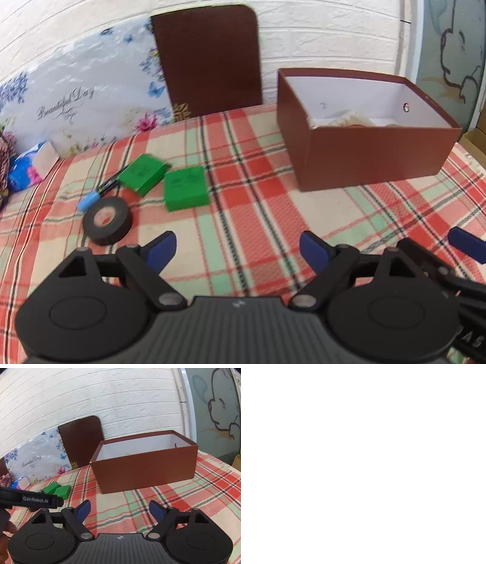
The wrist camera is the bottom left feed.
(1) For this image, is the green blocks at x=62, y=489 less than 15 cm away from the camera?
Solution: no
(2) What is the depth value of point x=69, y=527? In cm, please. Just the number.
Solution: 6.2
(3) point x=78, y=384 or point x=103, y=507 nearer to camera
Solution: point x=103, y=507
